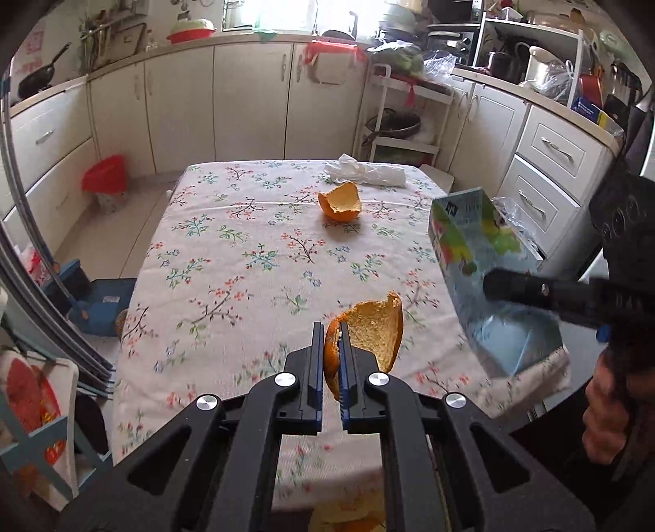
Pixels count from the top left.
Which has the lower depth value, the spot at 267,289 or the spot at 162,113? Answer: the spot at 267,289
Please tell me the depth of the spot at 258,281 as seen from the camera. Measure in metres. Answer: 0.248 m
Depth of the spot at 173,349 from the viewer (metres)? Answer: 0.178 m
